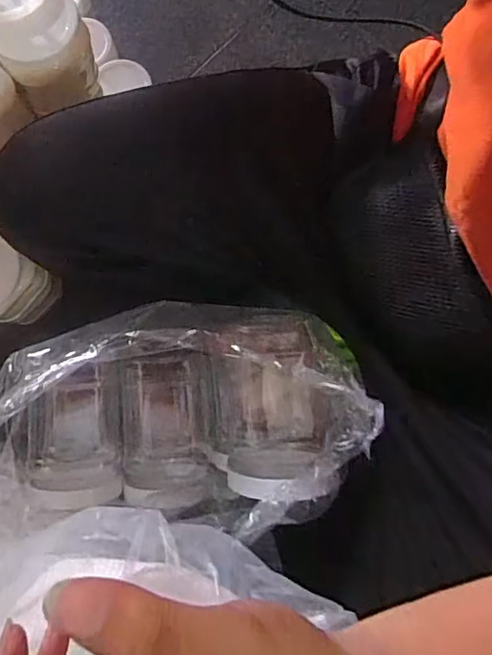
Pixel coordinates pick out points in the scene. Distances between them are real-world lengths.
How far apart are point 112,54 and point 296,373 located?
1.833ft

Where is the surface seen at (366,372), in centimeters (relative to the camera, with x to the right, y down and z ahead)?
(9.0, 2.5, 45.9)

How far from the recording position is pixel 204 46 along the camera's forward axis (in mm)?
847

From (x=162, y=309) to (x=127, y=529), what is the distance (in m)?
0.168

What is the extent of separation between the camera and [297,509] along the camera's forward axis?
454 mm

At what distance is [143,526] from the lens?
0.349m

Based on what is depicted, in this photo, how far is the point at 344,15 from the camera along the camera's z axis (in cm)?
93.9

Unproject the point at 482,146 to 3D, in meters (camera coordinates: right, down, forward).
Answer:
(0.122, -0.098, 0.275)

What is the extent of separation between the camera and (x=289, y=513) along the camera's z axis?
1.485 ft

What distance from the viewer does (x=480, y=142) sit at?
0.898 feet

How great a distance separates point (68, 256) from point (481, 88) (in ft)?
1.026

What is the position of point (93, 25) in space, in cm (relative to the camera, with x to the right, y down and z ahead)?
(-23.0, -46.1, 66.8)

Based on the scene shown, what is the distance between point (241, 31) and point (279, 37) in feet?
0.234

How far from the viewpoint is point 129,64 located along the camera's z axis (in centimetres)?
68.4

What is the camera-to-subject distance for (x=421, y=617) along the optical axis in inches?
12.56

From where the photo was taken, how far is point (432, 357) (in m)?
0.456
